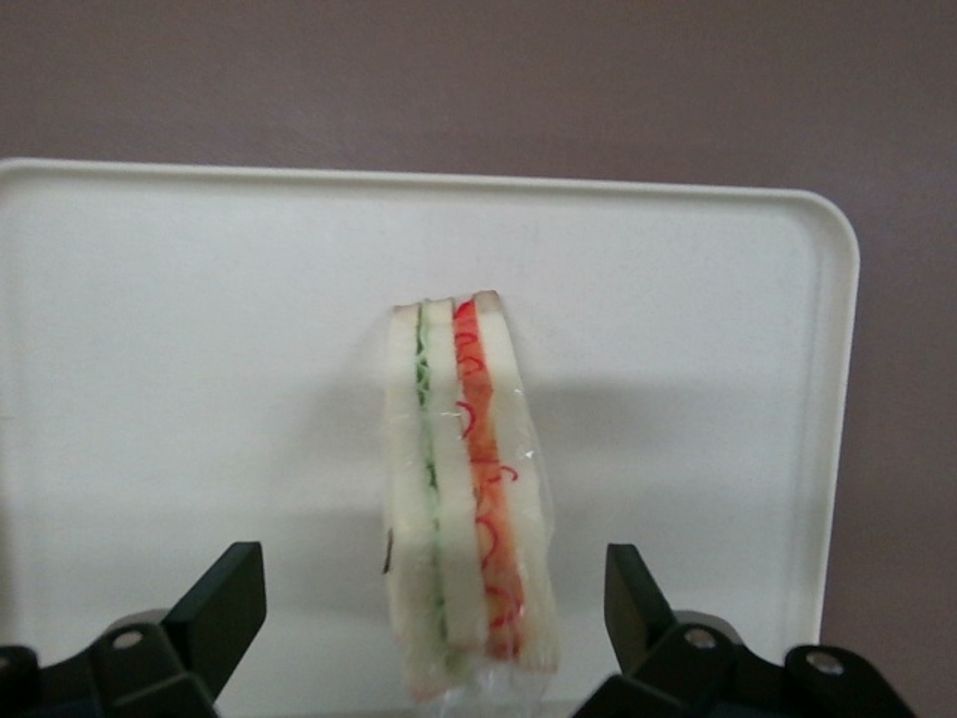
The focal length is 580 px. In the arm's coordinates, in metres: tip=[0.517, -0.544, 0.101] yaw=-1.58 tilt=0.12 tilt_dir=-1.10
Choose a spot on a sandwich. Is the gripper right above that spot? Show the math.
Sandwich: pixel (465, 501)
Going straight down, the gripper lands at: (438, 541)
Error right in the picture: about 0.009 m
Error up in the picture: about 0.009 m
Picture right, in the arm's axes = (cos(yaw), sin(yaw)) = (cos(-1.58), sin(-1.58)) = (-0.009, -1.000)
Picture up, in the arm's axes = (-sin(yaw), cos(yaw)) = (1.000, -0.009)
Move = error right * picture right + error up * picture up = 0.009 * (-0.009, -1.000) + 0.009 * (1.000, -0.009) = (0.009, -0.009) m
Goal = tip + move = (0.517, -0.544) + (0.009, -0.009) = (0.526, -0.553) m
Length of the move = sqrt(0.009^2 + (-0.009)^2) = 0.013 m
Lined up (within 0.02 m)? 0.013 < 0.02, so yes
